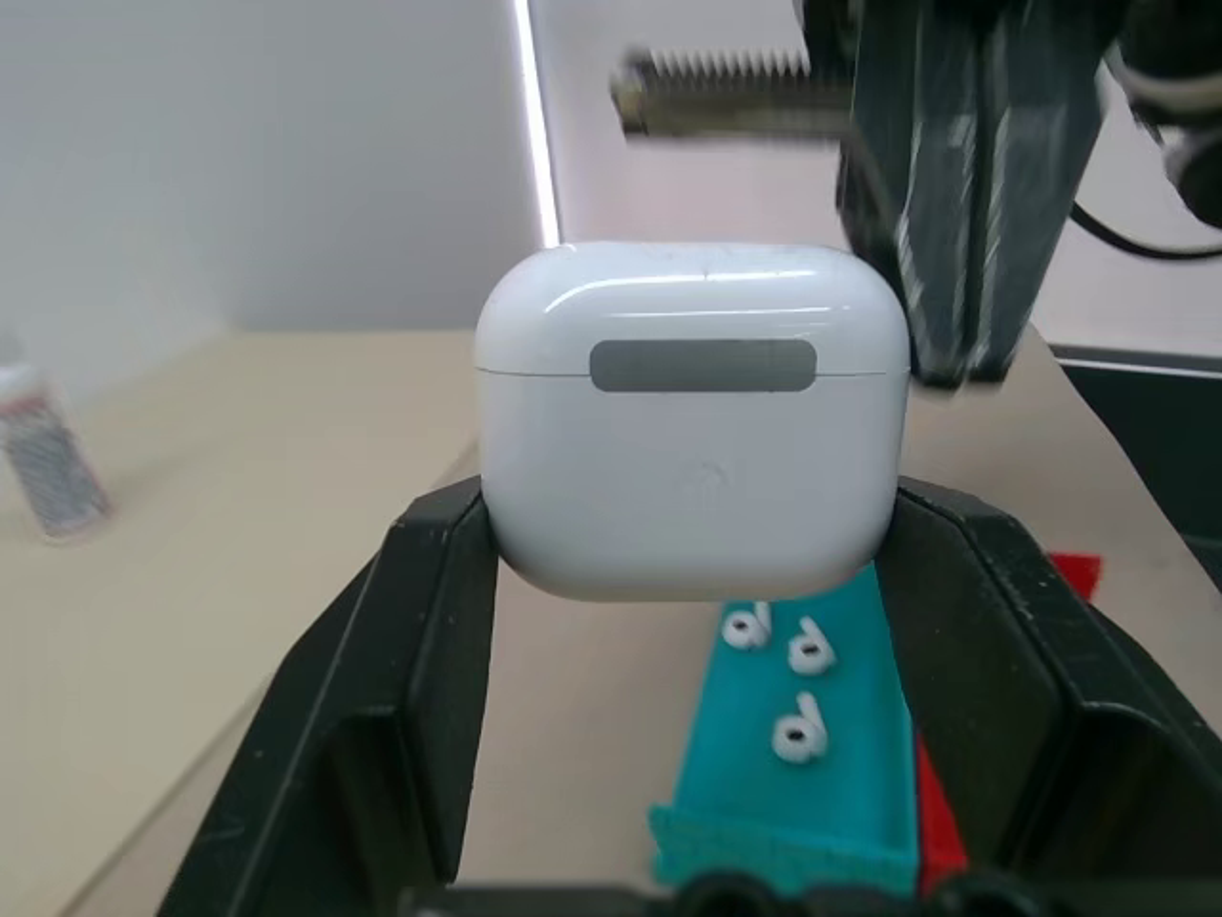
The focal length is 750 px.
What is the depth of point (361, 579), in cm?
7.6
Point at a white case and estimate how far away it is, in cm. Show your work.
Location: (694, 402)
Edge pixels: (482, 421), (902, 421)
Span in pixels = 902 - 482 = 420 px
Actual span ≈ 4.8 cm
Depth = focal length * actual span / span in pixels = 750 * 4.8 / 420 = 8.6 cm
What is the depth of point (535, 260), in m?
0.085
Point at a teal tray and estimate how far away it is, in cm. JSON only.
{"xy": [753, 826], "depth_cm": 20.2}
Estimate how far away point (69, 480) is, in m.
0.432
